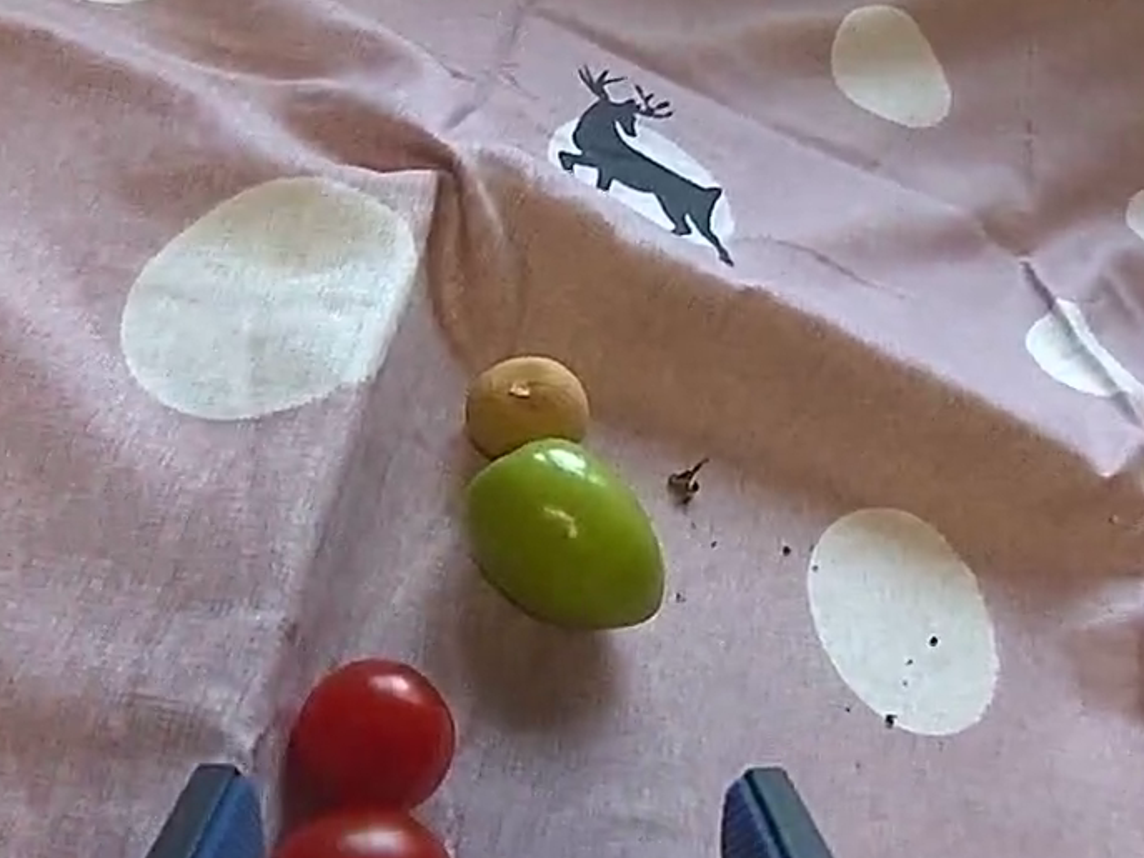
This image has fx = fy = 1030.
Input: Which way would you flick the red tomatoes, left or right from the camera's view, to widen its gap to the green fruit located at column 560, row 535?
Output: left
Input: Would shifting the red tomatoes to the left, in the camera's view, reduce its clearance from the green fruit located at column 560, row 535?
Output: no
